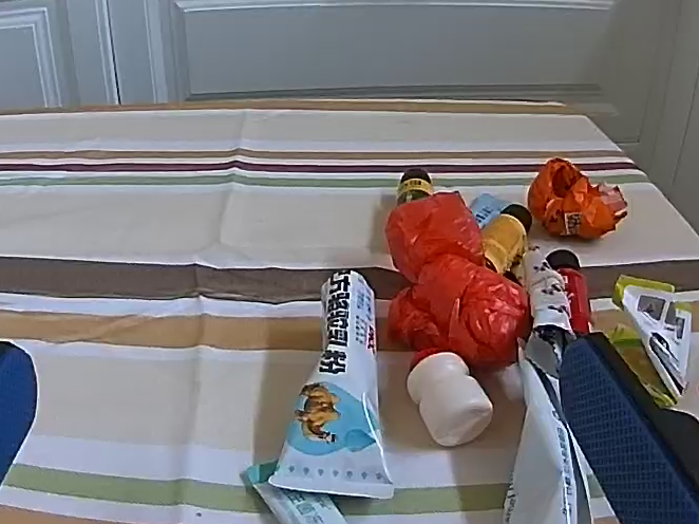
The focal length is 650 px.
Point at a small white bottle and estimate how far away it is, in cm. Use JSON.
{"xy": [449, 397], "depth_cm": 22.9}
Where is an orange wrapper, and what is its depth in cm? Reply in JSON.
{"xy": [571, 198], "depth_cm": 34.2}
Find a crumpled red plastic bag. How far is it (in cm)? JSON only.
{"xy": [446, 292], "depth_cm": 26.3}
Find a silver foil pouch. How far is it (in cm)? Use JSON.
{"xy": [546, 472], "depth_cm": 18.6}
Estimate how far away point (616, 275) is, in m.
0.321
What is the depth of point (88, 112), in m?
0.542
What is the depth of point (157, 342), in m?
0.289
